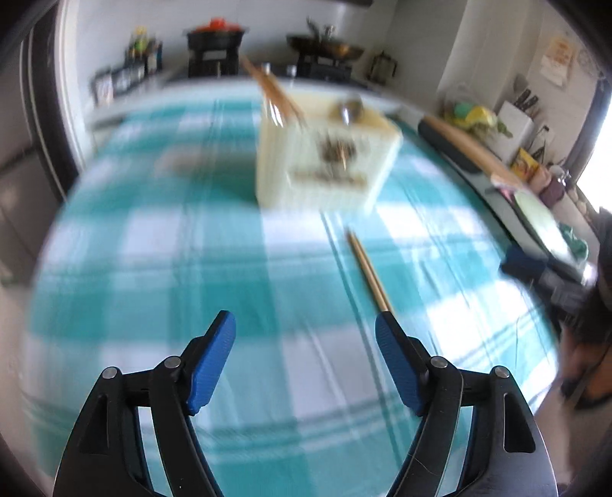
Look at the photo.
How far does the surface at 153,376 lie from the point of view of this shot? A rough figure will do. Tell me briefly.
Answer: Approximately 0.06 metres.
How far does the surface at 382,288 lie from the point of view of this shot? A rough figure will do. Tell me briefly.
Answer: Approximately 0.25 metres.
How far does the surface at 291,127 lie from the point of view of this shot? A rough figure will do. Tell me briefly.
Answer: Approximately 0.20 metres.
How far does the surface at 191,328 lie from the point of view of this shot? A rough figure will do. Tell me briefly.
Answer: Approximately 0.19 metres.
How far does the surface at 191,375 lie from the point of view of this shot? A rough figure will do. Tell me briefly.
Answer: Approximately 0.07 metres.
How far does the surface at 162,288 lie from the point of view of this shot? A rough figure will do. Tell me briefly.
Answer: Approximately 0.21 metres.
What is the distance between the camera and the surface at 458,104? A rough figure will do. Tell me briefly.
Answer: Around 0.65 metres.
